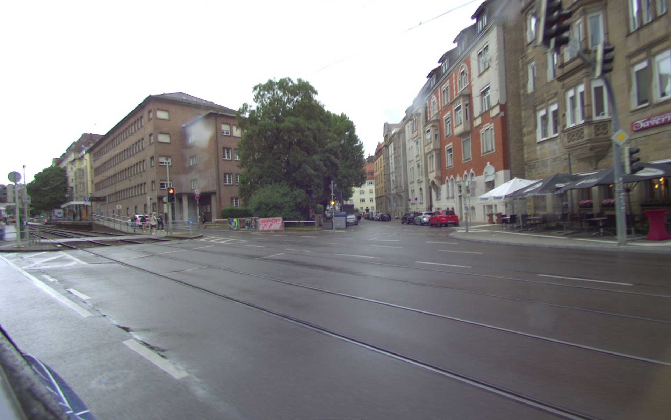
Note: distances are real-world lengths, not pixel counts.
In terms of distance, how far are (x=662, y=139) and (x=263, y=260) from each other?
17.4 m

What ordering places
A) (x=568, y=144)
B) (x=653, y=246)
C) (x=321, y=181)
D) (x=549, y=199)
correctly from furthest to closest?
(x=321, y=181), (x=549, y=199), (x=568, y=144), (x=653, y=246)

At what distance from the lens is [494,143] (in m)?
29.4

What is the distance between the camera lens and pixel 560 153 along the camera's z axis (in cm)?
2125

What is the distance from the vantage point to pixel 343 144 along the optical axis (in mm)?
62076

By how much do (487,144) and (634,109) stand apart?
48.6 ft

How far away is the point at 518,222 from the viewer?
78.3ft

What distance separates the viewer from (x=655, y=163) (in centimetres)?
1295

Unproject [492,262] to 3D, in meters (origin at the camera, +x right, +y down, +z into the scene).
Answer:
(4.07, 1.30, 8.72)

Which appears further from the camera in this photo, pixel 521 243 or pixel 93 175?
pixel 93 175

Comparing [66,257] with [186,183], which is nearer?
[66,257]

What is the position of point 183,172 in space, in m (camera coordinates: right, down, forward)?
(-22.19, -5.29, 52.64)

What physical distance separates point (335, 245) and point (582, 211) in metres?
15.2

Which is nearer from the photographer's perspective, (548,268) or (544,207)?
(548,268)

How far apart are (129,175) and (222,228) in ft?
123

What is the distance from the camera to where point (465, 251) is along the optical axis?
1131 cm

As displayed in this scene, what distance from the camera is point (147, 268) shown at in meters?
9.76

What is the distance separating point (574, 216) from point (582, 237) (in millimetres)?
5201

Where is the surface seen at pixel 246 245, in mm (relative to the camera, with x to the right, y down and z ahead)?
(-3828, 1620, 15865)

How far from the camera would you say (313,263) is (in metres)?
9.76

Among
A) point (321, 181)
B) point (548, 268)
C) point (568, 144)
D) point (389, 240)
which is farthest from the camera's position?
point (321, 181)

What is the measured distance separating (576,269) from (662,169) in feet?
27.8

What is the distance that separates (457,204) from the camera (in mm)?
38262
